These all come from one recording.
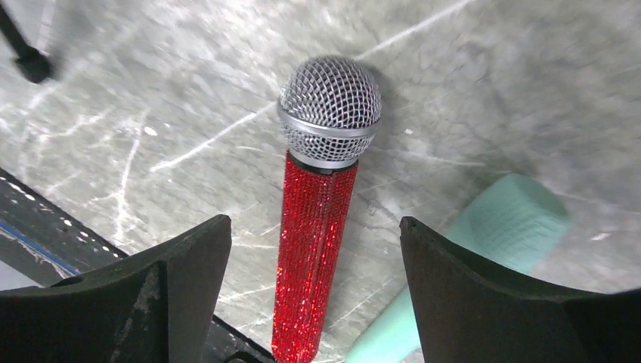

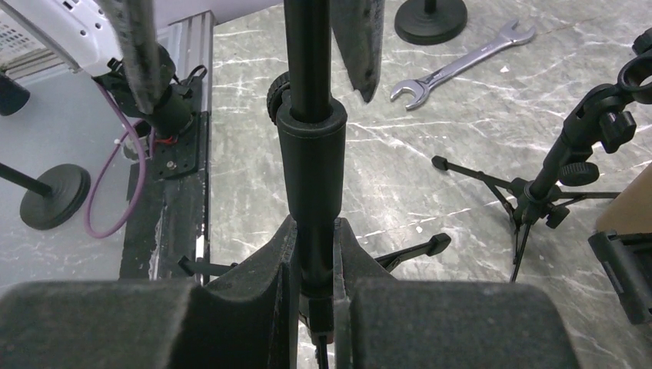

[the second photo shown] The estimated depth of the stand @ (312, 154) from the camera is 3 inches.
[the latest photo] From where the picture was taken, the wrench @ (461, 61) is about 18 inches away.
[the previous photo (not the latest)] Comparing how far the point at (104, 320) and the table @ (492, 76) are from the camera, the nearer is the point at (104, 320).
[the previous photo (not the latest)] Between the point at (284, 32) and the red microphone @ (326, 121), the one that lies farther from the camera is the point at (284, 32).
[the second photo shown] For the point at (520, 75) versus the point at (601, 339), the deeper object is the point at (520, 75).
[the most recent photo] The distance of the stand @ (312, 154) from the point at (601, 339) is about 14 inches.
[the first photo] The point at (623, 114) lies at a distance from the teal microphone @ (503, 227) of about 3 inches.
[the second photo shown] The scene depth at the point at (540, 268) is 13 inches.
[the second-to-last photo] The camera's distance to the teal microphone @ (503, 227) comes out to 6 inches.
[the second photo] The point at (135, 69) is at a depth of 4 inches.
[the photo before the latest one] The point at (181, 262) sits 4 inches from the camera.
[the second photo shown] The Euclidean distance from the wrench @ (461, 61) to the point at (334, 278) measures 18 inches.
